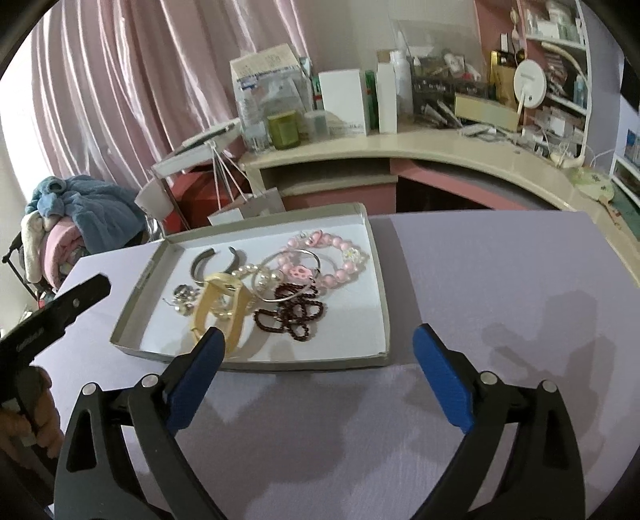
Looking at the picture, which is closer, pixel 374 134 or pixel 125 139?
pixel 374 134

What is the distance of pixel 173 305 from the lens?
25.9 centimetres

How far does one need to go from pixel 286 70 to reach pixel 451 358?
2.437ft

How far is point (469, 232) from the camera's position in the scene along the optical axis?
0.260 m

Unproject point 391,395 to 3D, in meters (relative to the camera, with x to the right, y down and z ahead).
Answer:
(0.053, 0.099, 0.158)

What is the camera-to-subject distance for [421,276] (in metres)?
0.230

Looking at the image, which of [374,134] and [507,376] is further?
[374,134]

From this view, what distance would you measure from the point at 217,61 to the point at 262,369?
996 millimetres

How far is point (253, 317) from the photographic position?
22.9 cm

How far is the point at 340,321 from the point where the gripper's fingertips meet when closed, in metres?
0.085

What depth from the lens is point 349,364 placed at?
16.5 cm

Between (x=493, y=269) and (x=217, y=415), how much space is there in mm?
298

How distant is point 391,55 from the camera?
1.916ft

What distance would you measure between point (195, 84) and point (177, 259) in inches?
29.99

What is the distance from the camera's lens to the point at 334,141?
589 millimetres

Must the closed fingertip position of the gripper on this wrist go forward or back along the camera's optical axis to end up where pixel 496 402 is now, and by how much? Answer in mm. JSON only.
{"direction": "back", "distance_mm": 76}

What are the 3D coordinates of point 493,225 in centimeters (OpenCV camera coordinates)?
(22.6, -4.5, 26.1)

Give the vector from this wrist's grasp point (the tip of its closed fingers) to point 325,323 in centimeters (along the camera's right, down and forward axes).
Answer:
(0.5, 1.9, 8.2)

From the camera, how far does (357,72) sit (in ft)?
1.530

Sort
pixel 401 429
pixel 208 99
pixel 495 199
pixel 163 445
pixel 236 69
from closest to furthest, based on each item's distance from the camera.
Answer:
pixel 163 445 < pixel 401 429 < pixel 495 199 < pixel 236 69 < pixel 208 99

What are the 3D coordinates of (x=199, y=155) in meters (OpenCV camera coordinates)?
(-0.294, -0.258, 0.515)

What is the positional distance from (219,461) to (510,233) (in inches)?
15.39

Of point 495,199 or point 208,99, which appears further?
point 208,99

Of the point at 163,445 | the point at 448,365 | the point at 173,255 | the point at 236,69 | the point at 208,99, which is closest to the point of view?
the point at 163,445

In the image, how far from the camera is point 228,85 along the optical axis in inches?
27.76

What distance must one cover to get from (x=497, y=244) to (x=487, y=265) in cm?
4.3

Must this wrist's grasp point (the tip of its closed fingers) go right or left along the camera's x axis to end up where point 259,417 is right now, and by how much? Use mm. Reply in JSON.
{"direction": "left", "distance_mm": 48}
